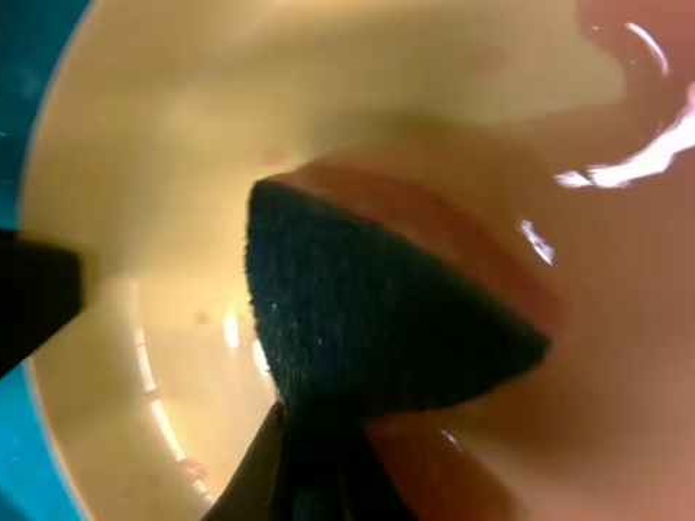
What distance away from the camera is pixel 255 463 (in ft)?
0.222

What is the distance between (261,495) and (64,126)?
7.8 centimetres

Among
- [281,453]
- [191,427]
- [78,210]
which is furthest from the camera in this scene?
[191,427]

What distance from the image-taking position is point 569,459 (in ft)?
0.316

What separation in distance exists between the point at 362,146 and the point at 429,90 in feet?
0.050

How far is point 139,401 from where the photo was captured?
0.377 feet

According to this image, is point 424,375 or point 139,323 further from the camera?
point 139,323

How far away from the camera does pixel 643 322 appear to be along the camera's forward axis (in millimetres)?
86

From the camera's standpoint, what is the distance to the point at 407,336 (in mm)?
77

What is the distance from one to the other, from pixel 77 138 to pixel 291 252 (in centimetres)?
5.2

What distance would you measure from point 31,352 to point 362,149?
7.8 cm

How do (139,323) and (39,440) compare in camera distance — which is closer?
(139,323)

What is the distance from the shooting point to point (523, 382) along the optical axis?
0.306ft

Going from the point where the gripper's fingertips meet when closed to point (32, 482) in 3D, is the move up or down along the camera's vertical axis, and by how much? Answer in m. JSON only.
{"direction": "down", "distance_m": 0.036}

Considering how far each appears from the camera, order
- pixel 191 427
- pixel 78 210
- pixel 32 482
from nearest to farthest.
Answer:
1. pixel 78 210
2. pixel 191 427
3. pixel 32 482

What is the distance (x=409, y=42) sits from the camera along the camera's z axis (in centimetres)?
8.2

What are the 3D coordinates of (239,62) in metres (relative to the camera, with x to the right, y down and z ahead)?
(-0.021, -0.038, 0.089)

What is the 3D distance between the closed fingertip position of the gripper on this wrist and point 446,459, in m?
0.030

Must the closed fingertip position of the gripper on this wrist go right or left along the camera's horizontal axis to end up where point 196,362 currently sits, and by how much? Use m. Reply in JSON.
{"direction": "left", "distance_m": 0.029}

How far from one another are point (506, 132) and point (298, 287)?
44 millimetres

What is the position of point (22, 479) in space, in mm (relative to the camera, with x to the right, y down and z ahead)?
(-104, 70, 141)

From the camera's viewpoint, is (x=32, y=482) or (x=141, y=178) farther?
(x=32, y=482)

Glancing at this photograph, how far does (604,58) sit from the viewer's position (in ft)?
0.256

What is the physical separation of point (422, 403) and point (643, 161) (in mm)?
54

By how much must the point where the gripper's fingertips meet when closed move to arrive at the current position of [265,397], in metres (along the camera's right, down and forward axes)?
(-0.011, -0.002, 0.015)

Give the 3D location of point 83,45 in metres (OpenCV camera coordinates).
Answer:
(-0.050, -0.041, 0.085)

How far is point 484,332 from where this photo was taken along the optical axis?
79 mm
